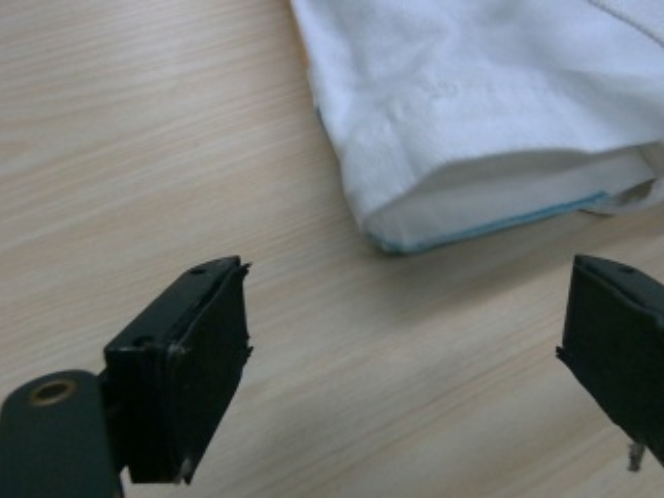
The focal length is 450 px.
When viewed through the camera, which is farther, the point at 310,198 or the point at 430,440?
the point at 310,198

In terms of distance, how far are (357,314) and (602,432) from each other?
0.075 metres

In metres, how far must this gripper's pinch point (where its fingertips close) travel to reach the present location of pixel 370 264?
0.039

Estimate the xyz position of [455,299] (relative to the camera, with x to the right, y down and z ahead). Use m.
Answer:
(0.039, 0.016, 0.140)

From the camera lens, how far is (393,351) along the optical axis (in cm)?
13.1

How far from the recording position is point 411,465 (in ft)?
0.372

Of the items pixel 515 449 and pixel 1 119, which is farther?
pixel 1 119

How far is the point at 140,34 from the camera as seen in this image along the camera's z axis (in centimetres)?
23.6

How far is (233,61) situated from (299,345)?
0.500 feet

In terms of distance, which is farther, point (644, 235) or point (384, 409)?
point (644, 235)

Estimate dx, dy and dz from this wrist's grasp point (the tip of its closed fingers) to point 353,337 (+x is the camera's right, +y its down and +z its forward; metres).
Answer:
(-0.013, 0.020, 0.023)

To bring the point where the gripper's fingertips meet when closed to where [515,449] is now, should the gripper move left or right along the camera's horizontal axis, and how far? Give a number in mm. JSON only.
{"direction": "right", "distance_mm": 28}

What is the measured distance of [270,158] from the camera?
7.09 inches

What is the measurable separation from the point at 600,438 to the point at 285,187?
0.129 meters

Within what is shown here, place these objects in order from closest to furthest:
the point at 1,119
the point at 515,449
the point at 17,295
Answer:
the point at 515,449 < the point at 17,295 < the point at 1,119

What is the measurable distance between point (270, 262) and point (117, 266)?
0.050m

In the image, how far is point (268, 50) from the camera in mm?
225

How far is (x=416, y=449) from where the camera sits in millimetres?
116

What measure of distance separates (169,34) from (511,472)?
0.244 m

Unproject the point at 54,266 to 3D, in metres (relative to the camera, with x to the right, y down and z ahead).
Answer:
(-0.090, 0.006, 0.154)

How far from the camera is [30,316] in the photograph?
144mm

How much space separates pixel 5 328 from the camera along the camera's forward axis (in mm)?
142

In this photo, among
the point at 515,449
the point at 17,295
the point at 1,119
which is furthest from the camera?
the point at 1,119

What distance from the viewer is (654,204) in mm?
159

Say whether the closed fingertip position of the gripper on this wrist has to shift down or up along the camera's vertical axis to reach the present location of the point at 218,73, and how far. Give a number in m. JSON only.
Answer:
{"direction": "up", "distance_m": 0.089}

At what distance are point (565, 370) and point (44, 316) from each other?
0.515ft

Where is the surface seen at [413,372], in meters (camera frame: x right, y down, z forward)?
(0.024, 0.035, 0.127)
